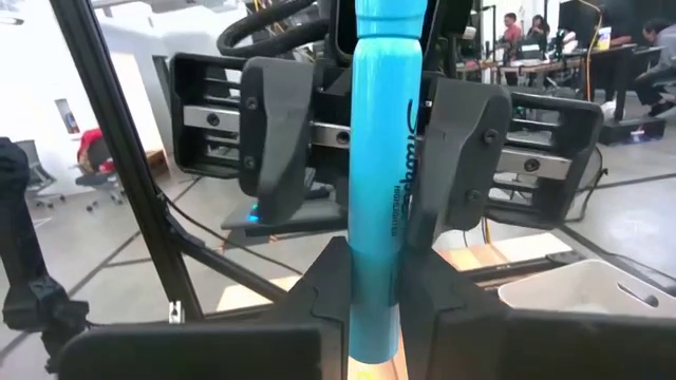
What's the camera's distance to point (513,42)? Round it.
4.5 m.
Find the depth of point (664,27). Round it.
3.6 m.
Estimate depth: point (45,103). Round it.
4.4 m.
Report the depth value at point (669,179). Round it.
2.8 m.
